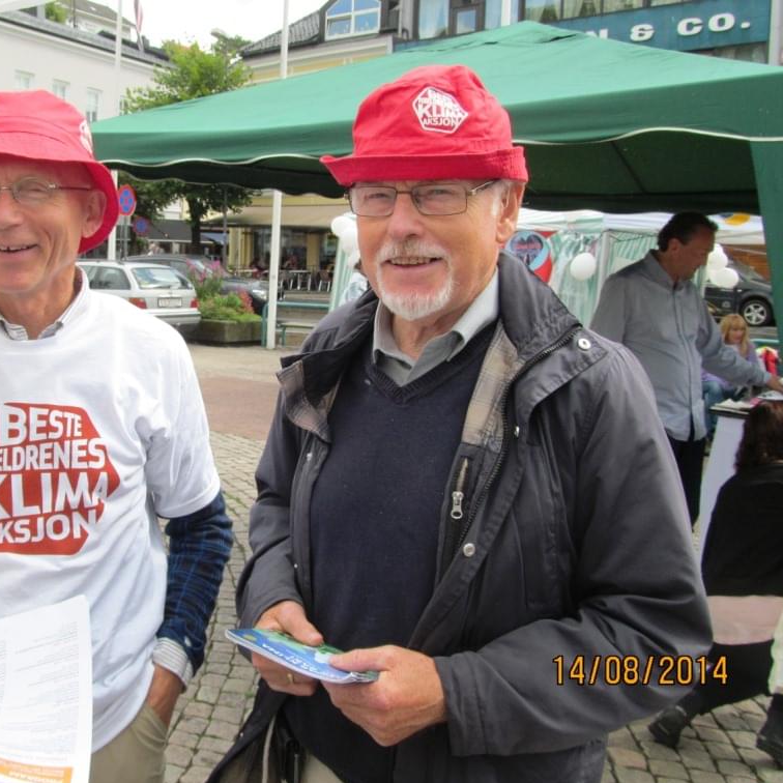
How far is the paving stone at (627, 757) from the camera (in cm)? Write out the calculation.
Opposite edges: (609, 755), (647, 763)
Real size ≈ 15.2 cm
Apparent size = √((647 − 609)² + (763 − 755)²) = 39 px
Focal length ≈ 820 px
Depth = focal length × real size / apparent size = 820 × 15.2 / 39 = 319.6 cm
